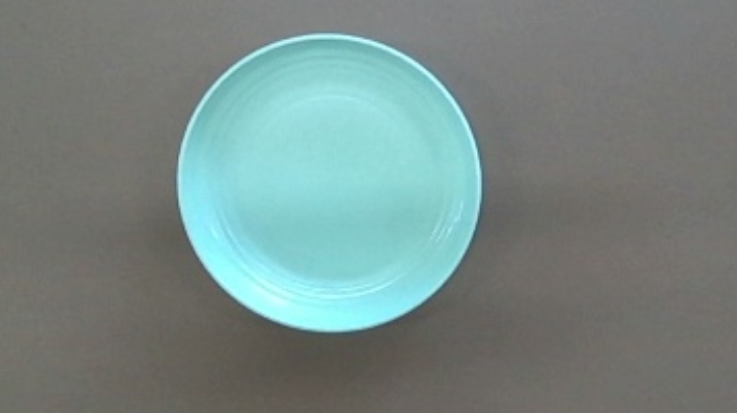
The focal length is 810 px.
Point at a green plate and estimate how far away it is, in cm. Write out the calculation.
Pixel: (329, 160)
Edges: (179, 182), (480, 182)
Size in pixels = 480 − 179 = 301 px
Physical size ≈ 19.5 cm
Depth = focal length × physical size / size in pixels = 810 × 19.5 / 301 = 52.5 cm
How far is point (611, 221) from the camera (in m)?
0.553
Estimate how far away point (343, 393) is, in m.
0.578
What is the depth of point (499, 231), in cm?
55.4
